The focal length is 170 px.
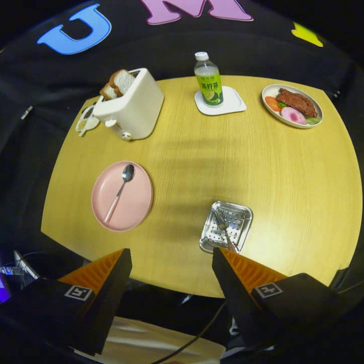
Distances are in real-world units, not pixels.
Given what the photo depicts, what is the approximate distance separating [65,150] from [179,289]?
2.476 feet

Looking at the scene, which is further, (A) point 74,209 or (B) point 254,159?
(A) point 74,209

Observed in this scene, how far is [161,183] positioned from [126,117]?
0.213 metres

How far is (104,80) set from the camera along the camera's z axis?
59.8 cm

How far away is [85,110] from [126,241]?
2.372 feet

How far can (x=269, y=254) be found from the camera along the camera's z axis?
0.283 meters

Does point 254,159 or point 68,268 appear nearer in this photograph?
point 254,159

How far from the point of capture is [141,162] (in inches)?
18.02

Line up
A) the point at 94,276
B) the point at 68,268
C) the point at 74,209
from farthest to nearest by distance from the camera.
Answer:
the point at 68,268
the point at 74,209
the point at 94,276

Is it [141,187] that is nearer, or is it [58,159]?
[141,187]

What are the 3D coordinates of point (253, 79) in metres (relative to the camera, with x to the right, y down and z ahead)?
(0.259, -0.425, 0.442)

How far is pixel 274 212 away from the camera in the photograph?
1.020ft

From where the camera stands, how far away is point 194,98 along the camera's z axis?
0.465 m

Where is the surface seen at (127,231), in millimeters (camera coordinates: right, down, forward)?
(-143, 148, 399)

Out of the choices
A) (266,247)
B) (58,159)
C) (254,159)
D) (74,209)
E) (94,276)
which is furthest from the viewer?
(58,159)

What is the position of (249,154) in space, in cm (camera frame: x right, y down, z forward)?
(16.2, -7.5, 37.0)

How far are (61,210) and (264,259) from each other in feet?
2.226

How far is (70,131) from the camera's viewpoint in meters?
0.657

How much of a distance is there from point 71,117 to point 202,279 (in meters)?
1.232

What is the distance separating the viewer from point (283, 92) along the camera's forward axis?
14.03 inches

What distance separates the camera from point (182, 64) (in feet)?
1.641

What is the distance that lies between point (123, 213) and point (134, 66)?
0.670m

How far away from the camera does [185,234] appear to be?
14.03 inches
